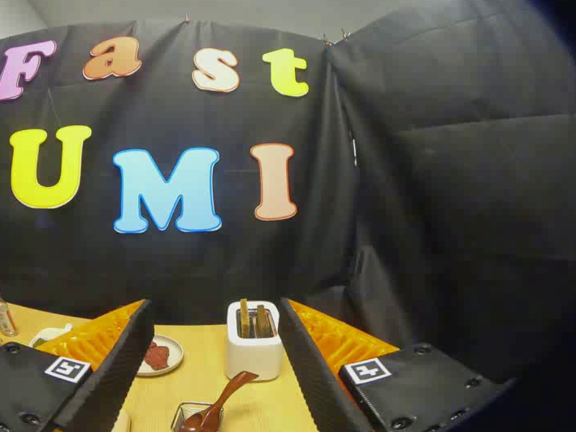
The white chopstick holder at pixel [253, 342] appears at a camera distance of 46.5 centimetres.
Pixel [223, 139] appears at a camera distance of 84.8 centimetres.
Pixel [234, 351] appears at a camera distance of 45.8 centimetres.
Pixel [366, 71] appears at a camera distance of 93.5 centimetres.
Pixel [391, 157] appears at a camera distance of 88.5 centimetres.
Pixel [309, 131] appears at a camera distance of 101.3 centimetres.
